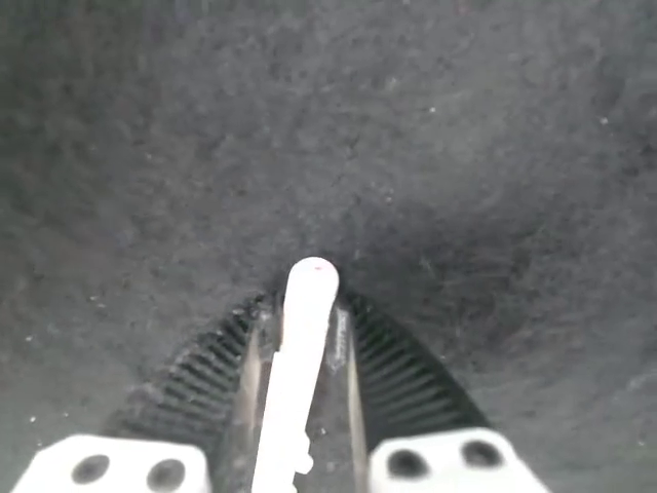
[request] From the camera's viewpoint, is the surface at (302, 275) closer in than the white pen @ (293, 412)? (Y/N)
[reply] Y
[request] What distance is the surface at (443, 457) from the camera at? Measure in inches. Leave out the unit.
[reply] 3.1
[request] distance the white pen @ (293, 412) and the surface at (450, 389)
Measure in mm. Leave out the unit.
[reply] 59
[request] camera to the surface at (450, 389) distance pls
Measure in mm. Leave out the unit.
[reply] 94
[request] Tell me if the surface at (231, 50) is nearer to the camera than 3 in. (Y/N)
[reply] N
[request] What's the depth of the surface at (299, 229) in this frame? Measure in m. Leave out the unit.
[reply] 0.107
